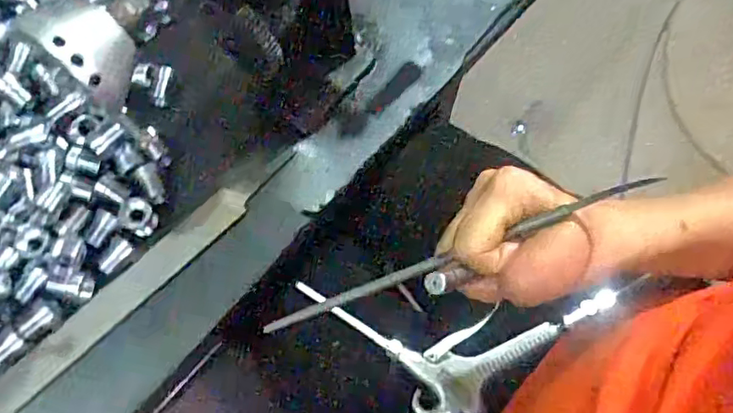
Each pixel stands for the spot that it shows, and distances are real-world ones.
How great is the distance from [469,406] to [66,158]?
0.333m

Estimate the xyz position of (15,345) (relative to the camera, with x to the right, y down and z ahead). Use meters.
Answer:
(-0.214, 0.085, 0.363)

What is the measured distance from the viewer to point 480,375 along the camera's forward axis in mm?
443

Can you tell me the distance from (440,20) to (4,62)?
31.7cm

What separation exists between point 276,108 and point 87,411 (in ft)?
0.793

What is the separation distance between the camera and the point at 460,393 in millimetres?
442

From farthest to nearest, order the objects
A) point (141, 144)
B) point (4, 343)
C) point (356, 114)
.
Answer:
point (356, 114), point (141, 144), point (4, 343)

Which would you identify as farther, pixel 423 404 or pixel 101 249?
pixel 423 404

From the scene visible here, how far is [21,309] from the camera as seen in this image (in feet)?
1.223

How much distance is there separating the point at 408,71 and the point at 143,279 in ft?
0.801

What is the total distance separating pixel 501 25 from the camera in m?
0.506

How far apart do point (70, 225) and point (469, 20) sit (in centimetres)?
33.4

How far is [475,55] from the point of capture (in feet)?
1.616

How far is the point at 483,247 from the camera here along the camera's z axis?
0.963 feet

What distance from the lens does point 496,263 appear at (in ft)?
0.977

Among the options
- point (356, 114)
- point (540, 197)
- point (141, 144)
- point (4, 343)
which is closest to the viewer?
point (540, 197)

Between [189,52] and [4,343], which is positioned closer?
[4,343]

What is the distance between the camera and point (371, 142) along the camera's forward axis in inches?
17.69

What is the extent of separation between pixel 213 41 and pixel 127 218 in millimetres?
140

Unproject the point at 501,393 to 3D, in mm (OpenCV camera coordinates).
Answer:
(98, 136, 438)

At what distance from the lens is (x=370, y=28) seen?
1.518ft

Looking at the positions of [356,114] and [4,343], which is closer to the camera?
[4,343]

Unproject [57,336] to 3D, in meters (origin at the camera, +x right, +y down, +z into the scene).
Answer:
(-0.193, 0.081, 0.370)
